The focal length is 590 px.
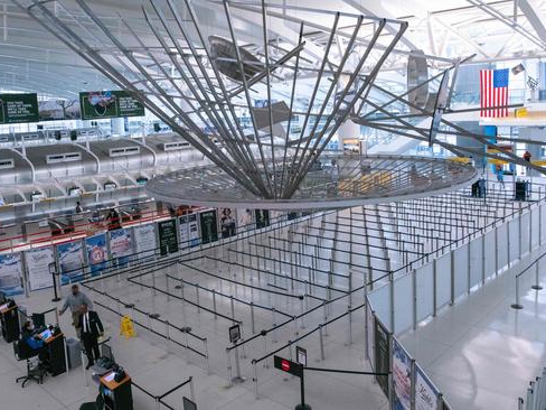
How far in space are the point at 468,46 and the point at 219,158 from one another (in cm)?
2688

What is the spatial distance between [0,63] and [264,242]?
34.3m

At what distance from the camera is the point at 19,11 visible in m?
23.6

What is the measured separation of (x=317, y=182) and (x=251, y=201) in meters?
6.24

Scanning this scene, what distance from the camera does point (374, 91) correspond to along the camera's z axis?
68662 millimetres

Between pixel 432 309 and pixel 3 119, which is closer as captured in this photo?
pixel 432 309

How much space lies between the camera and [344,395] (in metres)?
10.2

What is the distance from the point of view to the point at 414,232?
22.1m

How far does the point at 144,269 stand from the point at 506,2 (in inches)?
785

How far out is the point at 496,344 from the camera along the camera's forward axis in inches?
482

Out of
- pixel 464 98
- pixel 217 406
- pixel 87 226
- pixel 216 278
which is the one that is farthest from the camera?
pixel 464 98

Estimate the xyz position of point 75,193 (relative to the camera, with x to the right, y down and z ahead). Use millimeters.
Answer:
(-10081, -599, 29886)

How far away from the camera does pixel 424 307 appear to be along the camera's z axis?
1351 cm

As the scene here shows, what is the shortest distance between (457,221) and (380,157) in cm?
560

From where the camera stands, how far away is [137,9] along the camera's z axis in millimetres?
24470

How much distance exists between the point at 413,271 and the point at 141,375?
237 inches

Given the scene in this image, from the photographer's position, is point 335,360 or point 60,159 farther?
point 60,159

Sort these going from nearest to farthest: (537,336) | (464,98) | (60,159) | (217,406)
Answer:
1. (217,406)
2. (537,336)
3. (60,159)
4. (464,98)

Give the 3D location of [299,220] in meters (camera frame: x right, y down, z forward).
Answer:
(1.06, 0.61, 23.91)

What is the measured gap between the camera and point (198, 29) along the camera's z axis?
1049 cm

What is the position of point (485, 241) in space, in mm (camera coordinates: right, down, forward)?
(5642, 969, 15844)

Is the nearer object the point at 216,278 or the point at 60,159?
the point at 216,278

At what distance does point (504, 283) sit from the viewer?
16195 mm
